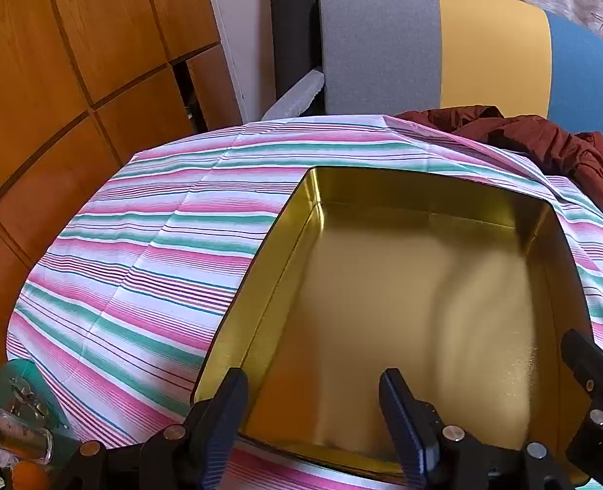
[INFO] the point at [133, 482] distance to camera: 54 mm.
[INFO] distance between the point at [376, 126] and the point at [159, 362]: 454 mm.
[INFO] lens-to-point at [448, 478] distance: 52 mm.
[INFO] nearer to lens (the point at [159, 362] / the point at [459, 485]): The point at [459, 485].
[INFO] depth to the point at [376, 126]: 461 mm.
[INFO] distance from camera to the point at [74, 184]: 595 mm.
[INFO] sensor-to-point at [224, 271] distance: 312 mm.
